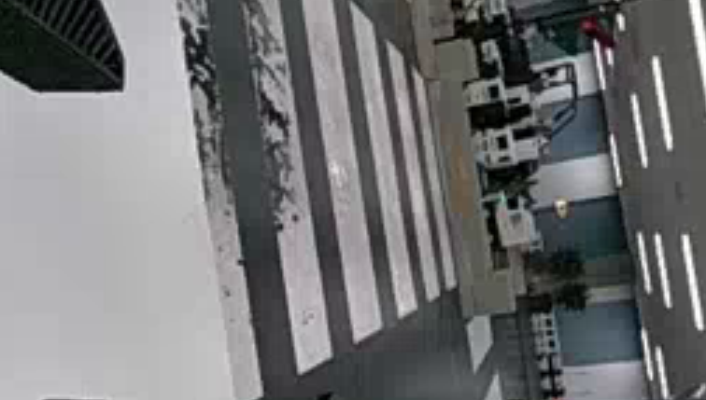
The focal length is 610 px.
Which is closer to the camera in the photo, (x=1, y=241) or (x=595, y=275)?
(x=1, y=241)

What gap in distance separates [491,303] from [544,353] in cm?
881.7

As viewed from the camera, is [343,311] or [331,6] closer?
[343,311]

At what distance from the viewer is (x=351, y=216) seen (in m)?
3.567

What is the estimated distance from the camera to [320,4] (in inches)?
146.69

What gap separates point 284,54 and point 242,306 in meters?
1.373

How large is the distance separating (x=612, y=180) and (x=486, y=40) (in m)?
7.264

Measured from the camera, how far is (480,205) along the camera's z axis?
7.883 metres

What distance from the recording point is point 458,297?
6361mm

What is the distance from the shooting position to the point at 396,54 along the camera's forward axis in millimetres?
5512

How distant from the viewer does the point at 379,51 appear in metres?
4.913

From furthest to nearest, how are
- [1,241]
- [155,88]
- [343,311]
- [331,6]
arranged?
[331,6], [343,311], [155,88], [1,241]

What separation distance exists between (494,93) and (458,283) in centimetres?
380.2

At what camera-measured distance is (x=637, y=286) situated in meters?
13.565

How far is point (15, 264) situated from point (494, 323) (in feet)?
29.486

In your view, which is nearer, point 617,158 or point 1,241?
point 1,241

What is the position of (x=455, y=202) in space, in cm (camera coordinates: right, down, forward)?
(119.1, 4.0, 715.1)

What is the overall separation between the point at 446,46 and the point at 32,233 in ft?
21.814

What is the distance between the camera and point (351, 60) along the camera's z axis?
13.544 feet

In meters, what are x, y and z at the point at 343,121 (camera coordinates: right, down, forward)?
(-0.061, -0.469, 3.723)

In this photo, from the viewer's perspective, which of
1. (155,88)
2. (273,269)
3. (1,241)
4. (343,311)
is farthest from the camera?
(343,311)

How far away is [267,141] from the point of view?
8.773ft

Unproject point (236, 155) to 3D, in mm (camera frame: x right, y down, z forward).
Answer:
(-455, -172, 2392)
